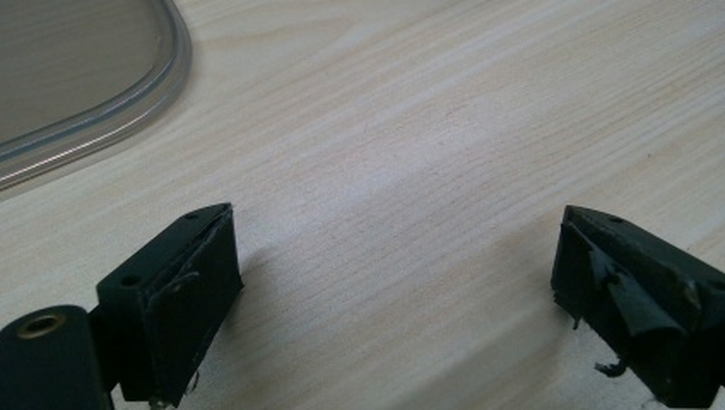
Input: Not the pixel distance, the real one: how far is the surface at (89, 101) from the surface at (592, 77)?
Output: 18.2 centimeters or so.
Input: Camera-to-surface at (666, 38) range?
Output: The depth is 14.4 centimeters.
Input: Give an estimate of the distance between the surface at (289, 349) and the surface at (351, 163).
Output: 5.8 centimeters or so.
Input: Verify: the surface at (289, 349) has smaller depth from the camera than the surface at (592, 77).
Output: yes
